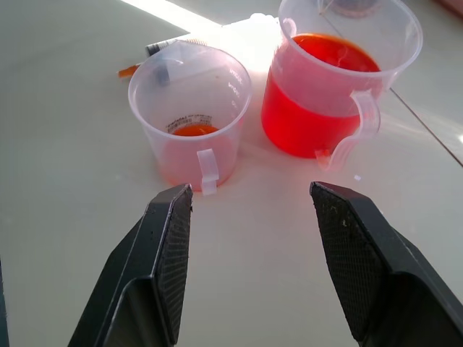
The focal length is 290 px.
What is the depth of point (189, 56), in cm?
20.4
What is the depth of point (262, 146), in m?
0.263
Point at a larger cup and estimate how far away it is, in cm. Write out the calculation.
Location: (190, 84)
Edge pixels: (169, 180), (200, 45)
Size in pixels = sqrt((200 - 169)^2 + (180 - 45)^2) = 139 px
True size ≈ 10.5 cm
Depth = focal length * true size / size in pixels = 290 * 10.5 / 139 = 21.9 cm
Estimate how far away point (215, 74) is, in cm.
21.3
